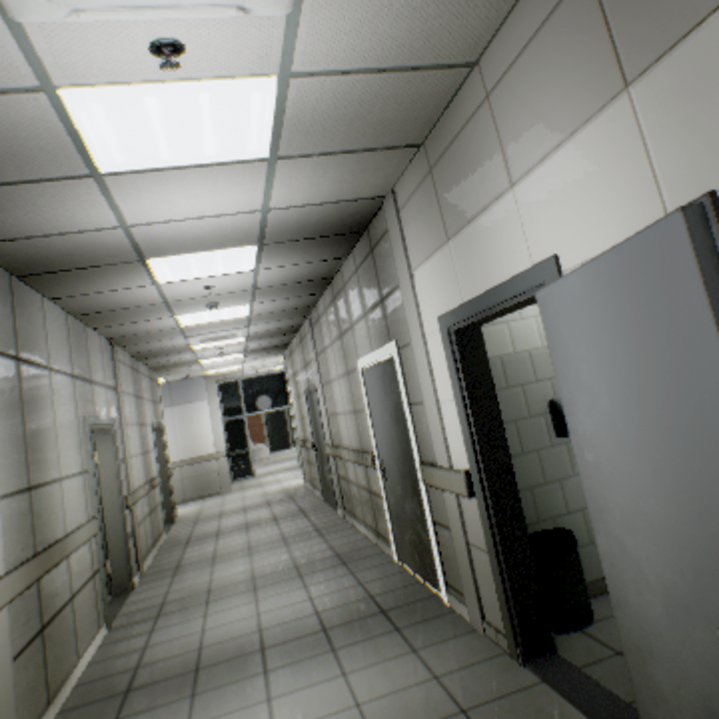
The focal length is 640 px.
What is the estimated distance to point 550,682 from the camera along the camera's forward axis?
3.79m

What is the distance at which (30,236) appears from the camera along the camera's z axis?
4.55m

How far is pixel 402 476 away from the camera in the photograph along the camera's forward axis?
20.7ft

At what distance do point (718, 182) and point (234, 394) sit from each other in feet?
69.6

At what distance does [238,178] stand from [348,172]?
76 centimetres

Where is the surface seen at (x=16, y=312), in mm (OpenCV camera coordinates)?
(-2759, -426, 5408)

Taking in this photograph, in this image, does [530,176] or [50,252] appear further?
[50,252]

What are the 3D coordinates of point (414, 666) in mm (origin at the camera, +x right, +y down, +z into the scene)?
(384, 1960, 4508)

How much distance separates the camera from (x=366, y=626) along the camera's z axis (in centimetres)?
548

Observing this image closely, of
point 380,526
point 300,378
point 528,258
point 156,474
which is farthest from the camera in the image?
point 300,378

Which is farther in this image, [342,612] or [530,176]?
[342,612]

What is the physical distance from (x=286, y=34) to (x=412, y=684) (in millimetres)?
3796

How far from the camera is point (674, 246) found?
5.20 feet

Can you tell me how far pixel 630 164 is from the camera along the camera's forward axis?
83.7 inches

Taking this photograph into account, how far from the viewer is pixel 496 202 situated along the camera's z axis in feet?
10.5

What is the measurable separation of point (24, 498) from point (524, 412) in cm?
378

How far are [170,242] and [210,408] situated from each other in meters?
14.1

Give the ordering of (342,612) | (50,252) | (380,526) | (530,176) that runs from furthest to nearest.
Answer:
(380,526)
(342,612)
(50,252)
(530,176)

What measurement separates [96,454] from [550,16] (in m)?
8.11

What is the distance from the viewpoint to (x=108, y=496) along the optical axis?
8.83 metres

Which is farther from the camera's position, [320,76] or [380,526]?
[380,526]

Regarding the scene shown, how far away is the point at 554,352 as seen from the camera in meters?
2.73

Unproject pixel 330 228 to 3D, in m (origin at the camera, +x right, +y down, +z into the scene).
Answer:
(-0.25, -1.21, 5.70)
